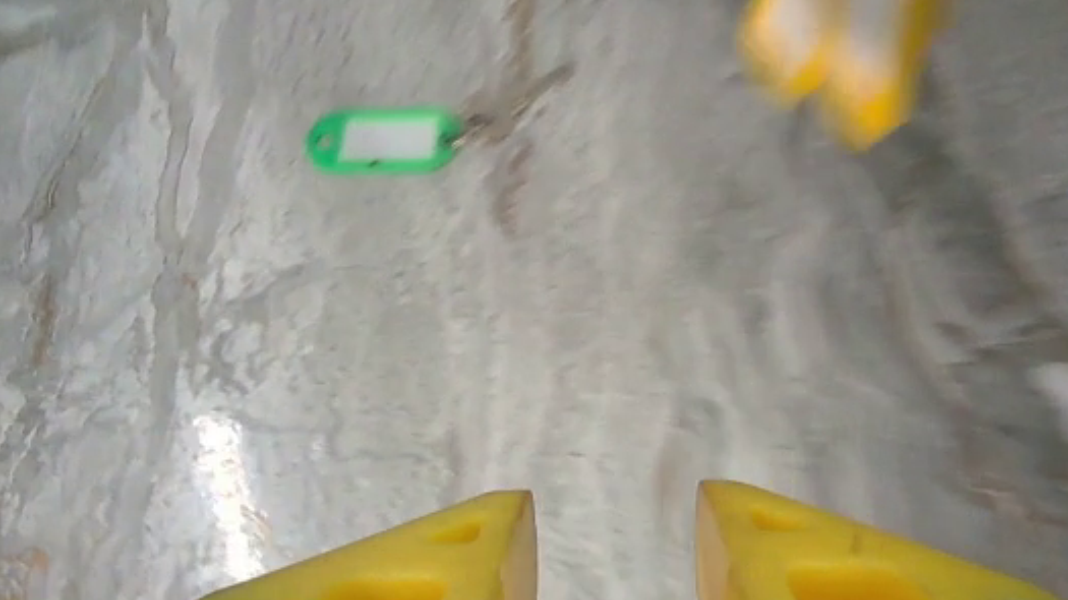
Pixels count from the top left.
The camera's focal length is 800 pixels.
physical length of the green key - 4.8 centimetres
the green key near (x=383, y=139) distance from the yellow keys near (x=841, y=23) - 15.1 centimetres
